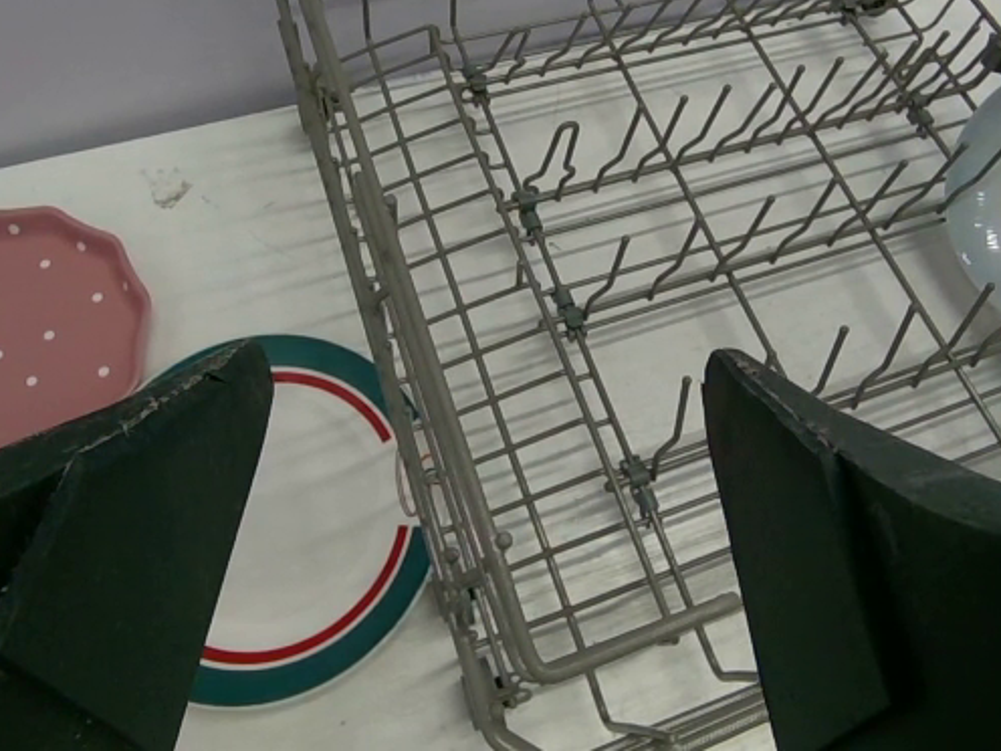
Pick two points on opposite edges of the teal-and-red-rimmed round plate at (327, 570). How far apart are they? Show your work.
Real size ≈ 18.6 cm
Edges: (299, 696), (358, 354)
Apparent size = √((358 - 299)² + (696 - 354)²) = 347 px
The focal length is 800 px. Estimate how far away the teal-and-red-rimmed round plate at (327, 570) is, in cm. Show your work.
Depth = focal length × real size / apparent size = 800 × 18.6 / 347 = 42.9 cm
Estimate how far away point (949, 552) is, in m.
0.065
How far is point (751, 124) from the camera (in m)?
0.592
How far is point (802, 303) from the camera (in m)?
0.525
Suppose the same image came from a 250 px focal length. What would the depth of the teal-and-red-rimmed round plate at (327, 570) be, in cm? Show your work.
Depth = focal length × real size / apparent size = 250 × 18.6 / 347 = 13.4 cm
